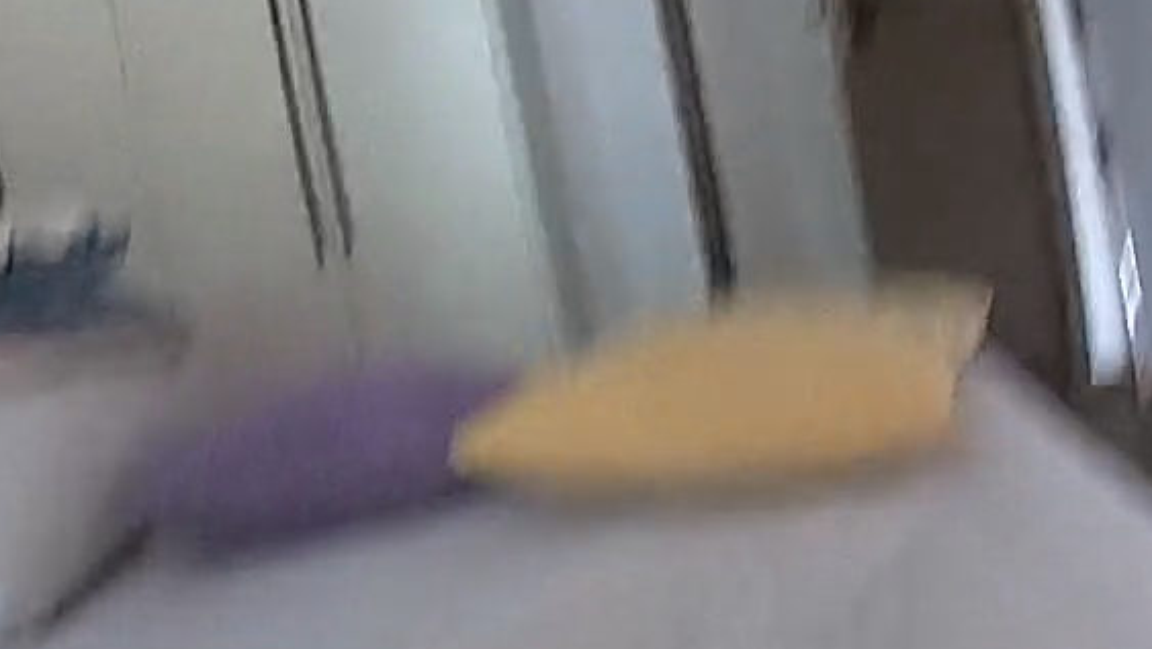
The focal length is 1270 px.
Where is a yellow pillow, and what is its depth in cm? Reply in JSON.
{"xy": [747, 394], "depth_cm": 106.9}
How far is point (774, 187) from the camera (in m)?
3.12
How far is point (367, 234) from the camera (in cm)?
246.5
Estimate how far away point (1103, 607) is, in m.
0.74
